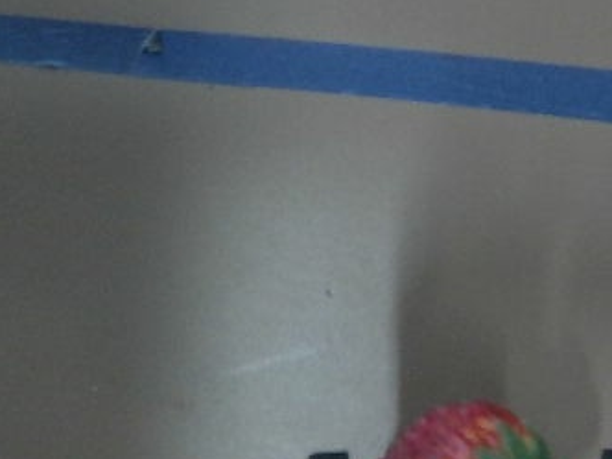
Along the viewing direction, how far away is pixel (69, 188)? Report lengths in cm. Around 18.1 cm
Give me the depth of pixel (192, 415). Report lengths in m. Around 0.182 m
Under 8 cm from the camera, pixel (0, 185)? No
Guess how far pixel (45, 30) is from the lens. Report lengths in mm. Around 178 mm
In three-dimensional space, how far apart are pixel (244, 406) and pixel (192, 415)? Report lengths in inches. Around 0.4 in
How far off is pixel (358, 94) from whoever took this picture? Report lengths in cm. Around 16.5 cm
